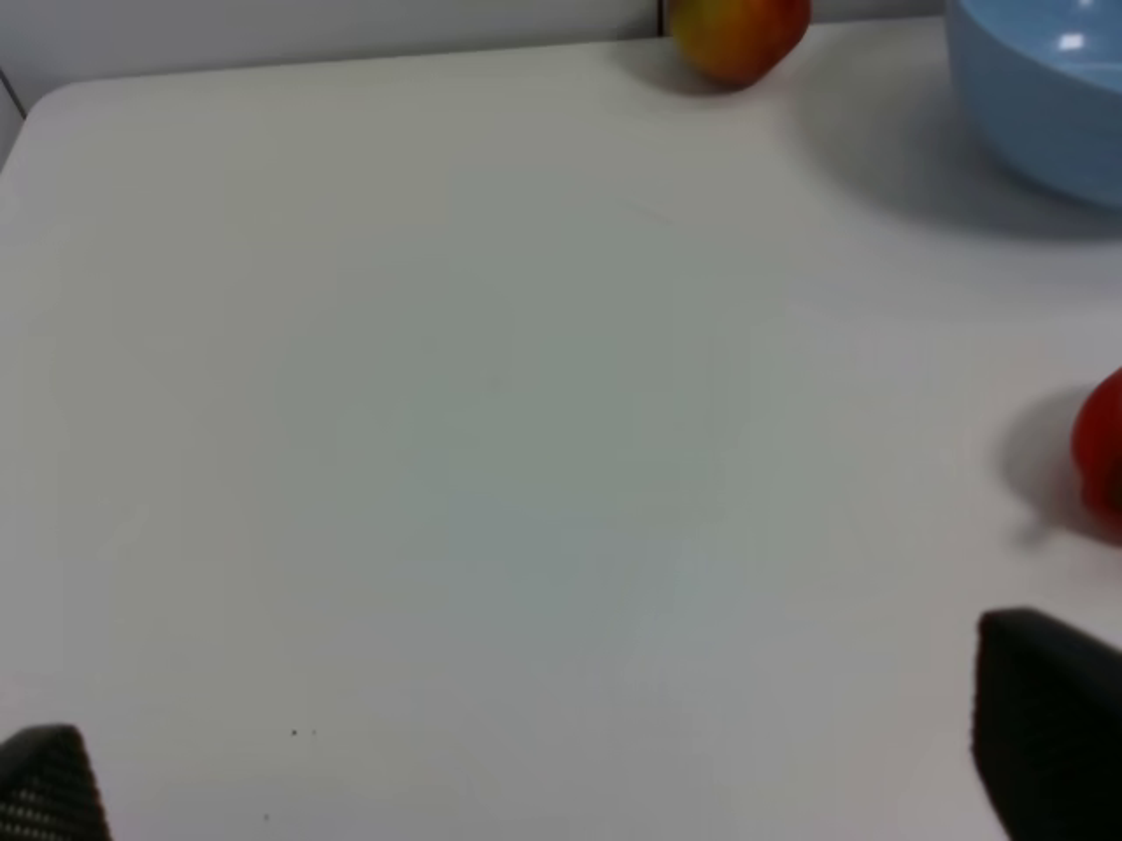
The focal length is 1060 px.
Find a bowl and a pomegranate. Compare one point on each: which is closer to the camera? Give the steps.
Bowl: at (1045, 98), depth ~ 45.3 cm
Pomegranate: at (737, 34), depth ~ 55.1 cm
Depths: 45.3 < 55.1
Answer: bowl
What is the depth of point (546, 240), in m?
0.514
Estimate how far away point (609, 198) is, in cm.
53.2
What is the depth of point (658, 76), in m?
0.602
